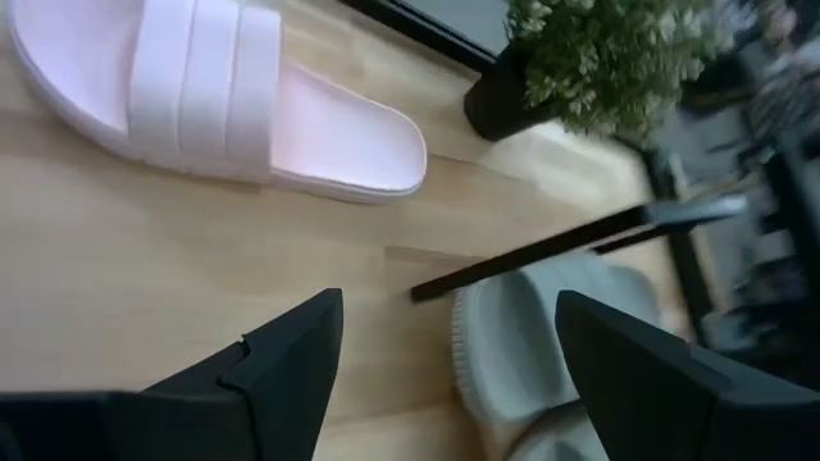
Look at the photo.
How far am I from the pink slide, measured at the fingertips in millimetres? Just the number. 199
